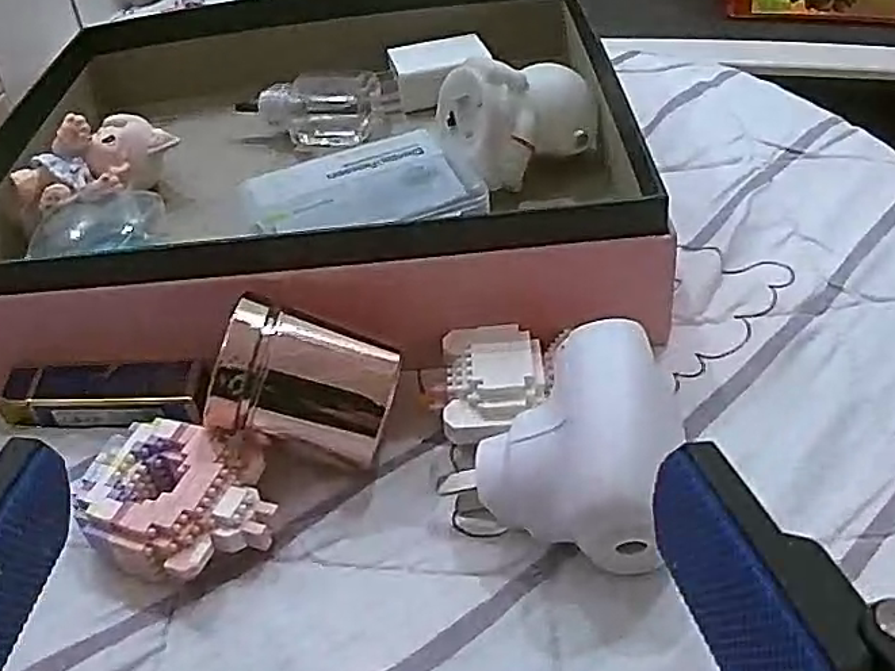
Scanning this photo from bottom to top, which do you reach first, the pink brick model at (172, 497) or the rose-gold cup at (301, 380)?
[A] the rose-gold cup
[B] the pink brick model
-> B
From the viewpoint of someone looking out from the camera, is the pink brick model at (172, 497) on their right or left?
[A] left
[B] right
-> A
